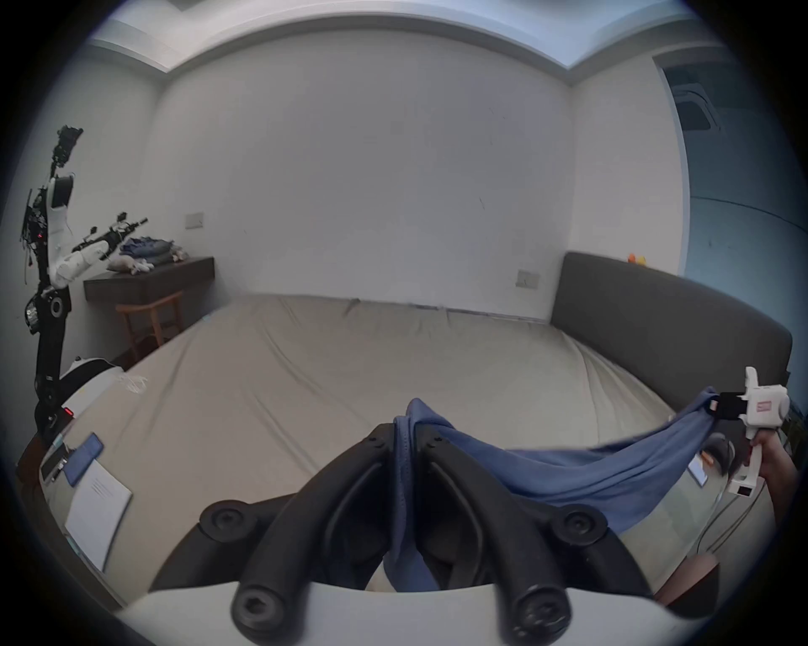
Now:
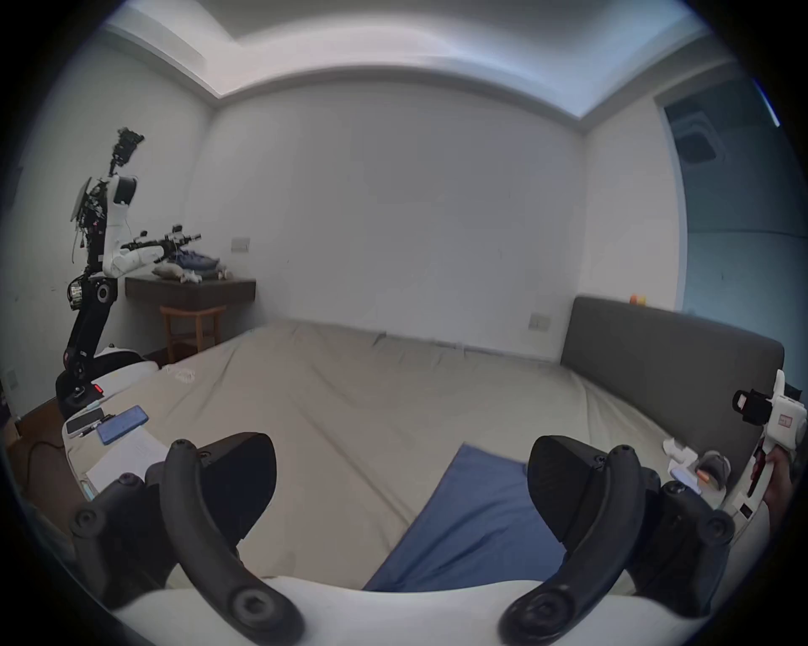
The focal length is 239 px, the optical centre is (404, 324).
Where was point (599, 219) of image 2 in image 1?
[591, 171]
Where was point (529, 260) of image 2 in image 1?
[515, 212]
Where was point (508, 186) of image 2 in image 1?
[490, 132]
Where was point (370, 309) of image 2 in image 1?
[339, 274]
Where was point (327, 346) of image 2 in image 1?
[291, 322]
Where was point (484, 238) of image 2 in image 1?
[464, 188]
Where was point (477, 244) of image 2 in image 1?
[456, 194]
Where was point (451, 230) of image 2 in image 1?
[426, 180]
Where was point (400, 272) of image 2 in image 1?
[369, 230]
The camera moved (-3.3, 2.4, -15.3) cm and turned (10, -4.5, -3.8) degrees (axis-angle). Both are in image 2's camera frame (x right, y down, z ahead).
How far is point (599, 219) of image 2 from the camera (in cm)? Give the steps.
Same point in image 1: (591, 171)
Lens distortion: too large to triangulate
Depth by eye: about 119.6 cm
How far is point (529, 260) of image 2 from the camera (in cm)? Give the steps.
Same point in image 1: (515, 212)
Lens distortion: too large to triangulate
Depth by eye: about 142.2 cm
